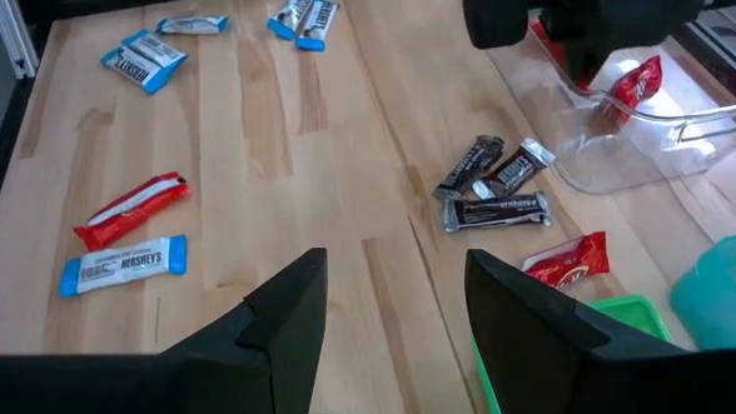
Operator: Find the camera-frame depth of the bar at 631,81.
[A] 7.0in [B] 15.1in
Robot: [B] 15.1in
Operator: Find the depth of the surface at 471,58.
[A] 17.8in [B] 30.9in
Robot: [A] 17.8in
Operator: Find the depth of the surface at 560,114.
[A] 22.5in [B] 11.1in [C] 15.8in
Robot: [C] 15.8in
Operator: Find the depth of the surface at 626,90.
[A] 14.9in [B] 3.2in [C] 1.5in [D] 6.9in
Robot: [A] 14.9in
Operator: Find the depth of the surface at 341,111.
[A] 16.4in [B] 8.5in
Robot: [A] 16.4in
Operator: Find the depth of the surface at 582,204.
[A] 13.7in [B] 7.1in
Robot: [A] 13.7in
